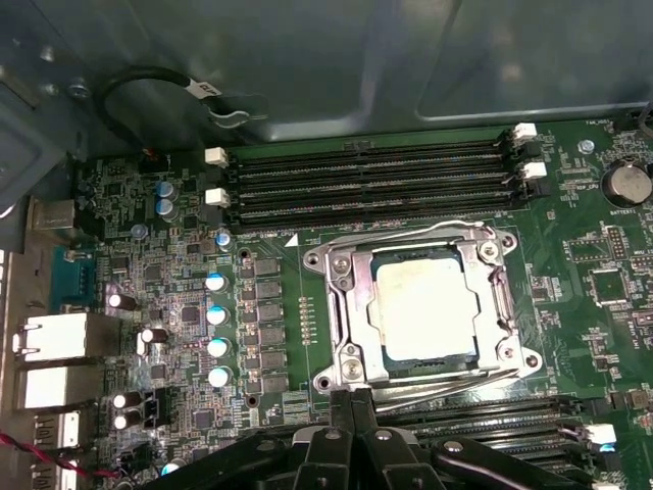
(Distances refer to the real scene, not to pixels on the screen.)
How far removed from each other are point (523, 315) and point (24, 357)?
0.692 ft

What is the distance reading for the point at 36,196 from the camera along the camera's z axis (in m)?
0.168

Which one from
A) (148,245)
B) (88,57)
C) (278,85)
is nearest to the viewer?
(88,57)

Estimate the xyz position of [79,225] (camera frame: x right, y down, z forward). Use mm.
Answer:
(-107, -11, 175)

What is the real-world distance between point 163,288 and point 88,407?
0.058m

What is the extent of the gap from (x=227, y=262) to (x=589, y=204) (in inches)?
7.19

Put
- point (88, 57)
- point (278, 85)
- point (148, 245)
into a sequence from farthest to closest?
point (148, 245) > point (278, 85) > point (88, 57)

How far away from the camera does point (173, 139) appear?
0.195 m

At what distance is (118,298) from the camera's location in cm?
17.6

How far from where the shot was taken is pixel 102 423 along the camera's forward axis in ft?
0.568

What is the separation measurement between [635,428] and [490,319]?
3.13 inches

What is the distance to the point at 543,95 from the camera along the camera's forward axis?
19.2 cm

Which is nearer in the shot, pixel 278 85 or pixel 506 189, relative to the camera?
pixel 278 85

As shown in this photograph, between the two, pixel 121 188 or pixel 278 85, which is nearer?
pixel 278 85

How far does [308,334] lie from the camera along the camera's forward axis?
0.185 meters

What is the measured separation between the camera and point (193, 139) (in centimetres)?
19.8

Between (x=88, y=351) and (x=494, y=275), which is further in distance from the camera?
(x=494, y=275)

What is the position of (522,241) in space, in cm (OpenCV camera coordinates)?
(9.7, -0.4, 19.7)

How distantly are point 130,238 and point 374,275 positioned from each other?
0.119 meters

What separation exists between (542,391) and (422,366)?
0.183 feet

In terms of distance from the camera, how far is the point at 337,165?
0.666 feet

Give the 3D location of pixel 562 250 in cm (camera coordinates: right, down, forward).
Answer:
(11.6, 0.0, 19.6)

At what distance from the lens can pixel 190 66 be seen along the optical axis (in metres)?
0.155
